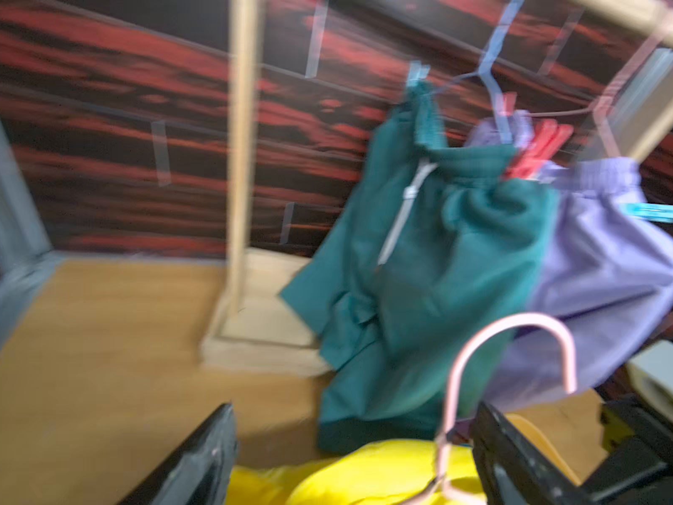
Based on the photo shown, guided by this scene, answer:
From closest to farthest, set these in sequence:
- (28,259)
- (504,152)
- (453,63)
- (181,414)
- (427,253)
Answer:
(504,152) < (427,253) < (181,414) < (453,63) < (28,259)

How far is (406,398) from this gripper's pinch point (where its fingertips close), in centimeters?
27.2

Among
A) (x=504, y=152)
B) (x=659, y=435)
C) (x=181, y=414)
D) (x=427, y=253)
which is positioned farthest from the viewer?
(x=181, y=414)

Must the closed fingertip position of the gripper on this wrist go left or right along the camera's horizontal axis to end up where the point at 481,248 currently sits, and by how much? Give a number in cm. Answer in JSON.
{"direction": "right", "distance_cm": 12.8}

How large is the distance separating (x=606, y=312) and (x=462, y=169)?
220 millimetres

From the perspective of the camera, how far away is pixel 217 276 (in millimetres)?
602

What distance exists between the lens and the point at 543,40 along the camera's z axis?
505mm

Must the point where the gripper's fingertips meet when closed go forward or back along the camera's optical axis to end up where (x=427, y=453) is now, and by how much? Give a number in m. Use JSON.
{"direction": "forward", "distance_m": 0.167}

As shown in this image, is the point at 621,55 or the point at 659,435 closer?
the point at 659,435

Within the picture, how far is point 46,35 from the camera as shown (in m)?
0.386

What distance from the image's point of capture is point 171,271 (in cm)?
58.0

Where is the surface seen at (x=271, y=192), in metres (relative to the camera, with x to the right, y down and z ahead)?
(-0.131, -0.113, 0.584)

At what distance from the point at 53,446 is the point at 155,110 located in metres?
0.440

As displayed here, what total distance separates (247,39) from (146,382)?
0.441 meters

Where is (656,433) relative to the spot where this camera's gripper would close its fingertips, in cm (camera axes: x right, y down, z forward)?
(19.5, 5.4, 7.0)

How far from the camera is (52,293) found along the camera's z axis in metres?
0.489

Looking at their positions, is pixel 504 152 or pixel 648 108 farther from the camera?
pixel 648 108

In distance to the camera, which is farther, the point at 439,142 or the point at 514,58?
the point at 514,58

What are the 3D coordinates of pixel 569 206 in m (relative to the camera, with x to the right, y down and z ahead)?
(0.292, -0.054, 0.342)

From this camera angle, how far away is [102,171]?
0.498 metres

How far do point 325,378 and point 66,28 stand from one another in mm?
590

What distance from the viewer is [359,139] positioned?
1.805ft

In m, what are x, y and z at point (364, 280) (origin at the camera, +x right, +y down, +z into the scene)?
(0.049, 0.046, 0.487)

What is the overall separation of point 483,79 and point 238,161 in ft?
1.561

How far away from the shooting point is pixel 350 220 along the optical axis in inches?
22.45

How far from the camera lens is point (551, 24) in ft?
1.614

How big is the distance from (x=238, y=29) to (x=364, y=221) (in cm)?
30.3
